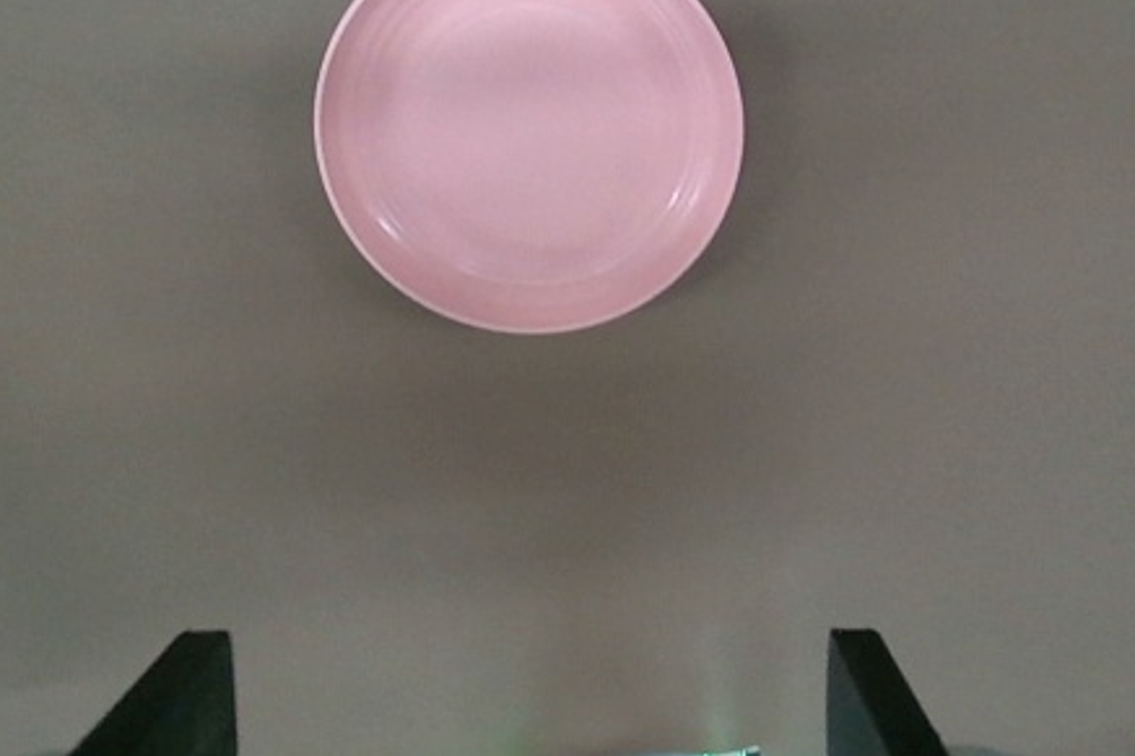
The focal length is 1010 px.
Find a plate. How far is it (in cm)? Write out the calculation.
Location: (528, 123)
Opposite edges: (315, 124), (741, 124)
Size in pixels = 741 − 315 = 426 px
Actual size ≈ 19.7 cm
Depth = focal length × actual size / size in pixels = 1010 × 19.7 / 426 = 46.7 cm
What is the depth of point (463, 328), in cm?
53.1
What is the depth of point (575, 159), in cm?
49.4
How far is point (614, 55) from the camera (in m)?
0.47
